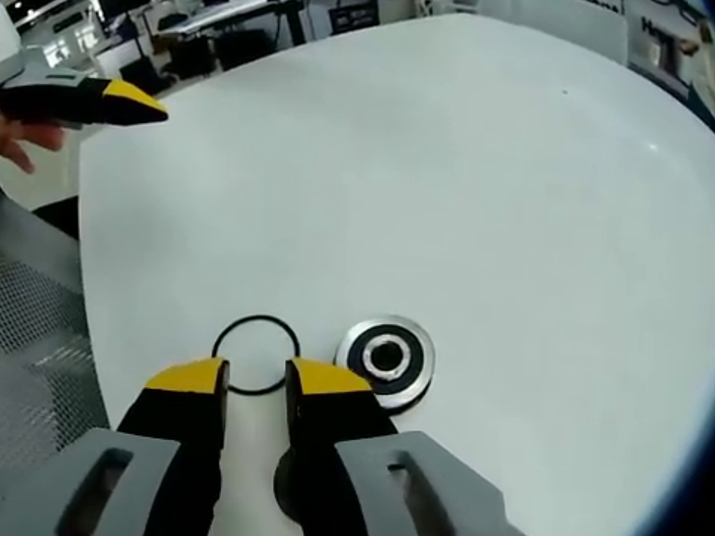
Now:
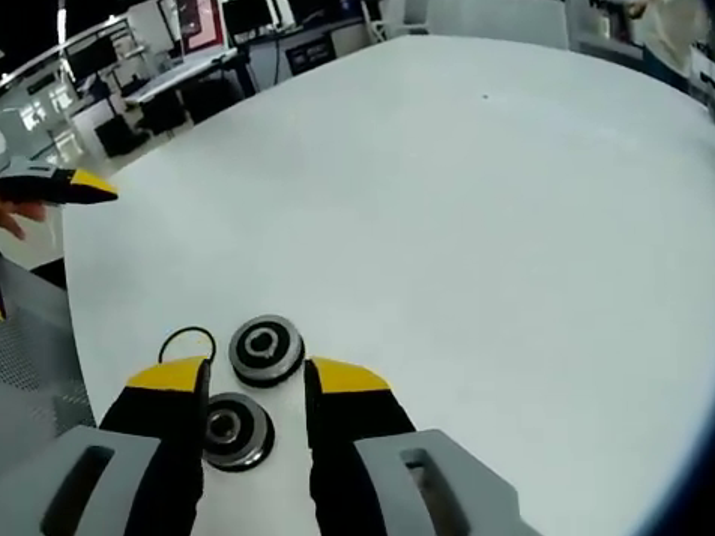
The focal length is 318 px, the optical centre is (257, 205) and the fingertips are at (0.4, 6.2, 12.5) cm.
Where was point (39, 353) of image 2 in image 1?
[38, 320]
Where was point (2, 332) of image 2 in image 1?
out of view
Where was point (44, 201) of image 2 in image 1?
[63, 123]
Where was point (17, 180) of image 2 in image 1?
[29, 91]
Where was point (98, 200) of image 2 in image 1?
[136, 121]
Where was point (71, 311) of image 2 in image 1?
[82, 269]
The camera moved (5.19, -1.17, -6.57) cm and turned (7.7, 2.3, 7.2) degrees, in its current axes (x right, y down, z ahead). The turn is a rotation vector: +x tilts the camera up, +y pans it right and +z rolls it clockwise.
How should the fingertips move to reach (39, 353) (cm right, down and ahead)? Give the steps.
Match in image 1: (38, 320)
Lens distortion: too large to triangulate
Estimated depth ≈ 21.3 cm
Right of the camera ≈ -19.5 cm
Down from the camera ≈ 13.3 cm
Offset = (right, down, depth) − fingertips = (-19.5, 13.3, 21.3) − (0.4, 6.2, 12.5) = (-19.9, 7.1, 8.8) cm
Is that point where the fingertips would close? no
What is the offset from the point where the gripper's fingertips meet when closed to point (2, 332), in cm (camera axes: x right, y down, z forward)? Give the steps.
Match in image 1: out of view, so can't triangulate
Estimated depth ≈ 19.1 cm
Right of the camera ≈ -22.0 cm
Down from the camera ≈ 10.9 cm
Offset = (right, down, depth) − fingertips = (-22.0, 10.9, 19.1) − (0.4, 6.2, 12.5) = (-22.4, 4.7, 6.6) cm
Is that point where the fingertips would close? no
